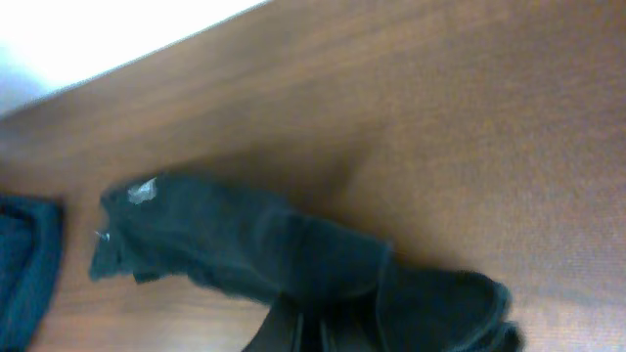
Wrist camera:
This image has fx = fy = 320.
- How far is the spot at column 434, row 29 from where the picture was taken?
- approximately 34.7 centimeters
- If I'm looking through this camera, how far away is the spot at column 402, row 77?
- approximately 35.1 centimeters
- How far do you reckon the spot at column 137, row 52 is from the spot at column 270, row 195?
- approximately 37.8 centimeters
